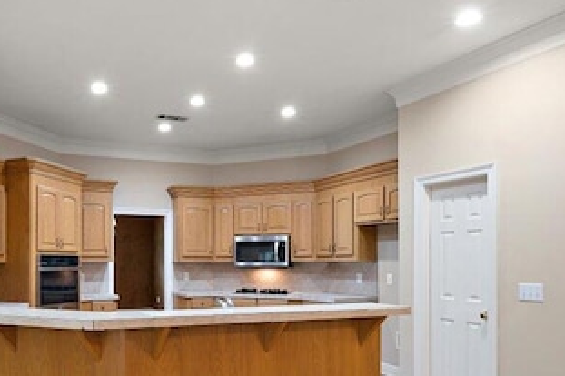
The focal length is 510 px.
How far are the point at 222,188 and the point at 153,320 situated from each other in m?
4.76

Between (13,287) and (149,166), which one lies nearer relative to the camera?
(13,287)

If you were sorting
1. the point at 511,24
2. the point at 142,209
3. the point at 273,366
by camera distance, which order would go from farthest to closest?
the point at 142,209, the point at 511,24, the point at 273,366

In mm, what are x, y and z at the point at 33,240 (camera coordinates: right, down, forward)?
(-2423, 500, 4604)

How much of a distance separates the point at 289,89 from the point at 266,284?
306cm

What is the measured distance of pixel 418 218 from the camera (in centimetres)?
483

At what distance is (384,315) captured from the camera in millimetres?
3212

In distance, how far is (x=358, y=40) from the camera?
13.5 ft

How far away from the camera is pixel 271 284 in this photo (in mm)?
7118

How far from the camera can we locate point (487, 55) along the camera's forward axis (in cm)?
436

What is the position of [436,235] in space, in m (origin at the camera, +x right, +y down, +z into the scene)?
(1.28, 0.44, 4.75)

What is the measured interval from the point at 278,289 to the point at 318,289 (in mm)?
552

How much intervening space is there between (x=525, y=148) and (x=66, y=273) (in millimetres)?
4294

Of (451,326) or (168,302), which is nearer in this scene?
(451,326)

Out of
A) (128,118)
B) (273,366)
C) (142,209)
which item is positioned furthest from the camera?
(142,209)

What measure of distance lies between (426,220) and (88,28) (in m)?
3.20

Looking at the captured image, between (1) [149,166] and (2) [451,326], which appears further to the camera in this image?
(1) [149,166]

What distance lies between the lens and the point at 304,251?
6.63 metres

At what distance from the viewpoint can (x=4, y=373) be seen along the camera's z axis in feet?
8.64

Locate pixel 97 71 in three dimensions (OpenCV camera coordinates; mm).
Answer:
(-1577, -977, 4265)

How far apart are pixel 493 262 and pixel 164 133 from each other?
12.8 ft

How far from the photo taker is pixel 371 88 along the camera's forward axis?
515 cm

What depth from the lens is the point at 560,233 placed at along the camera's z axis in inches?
150
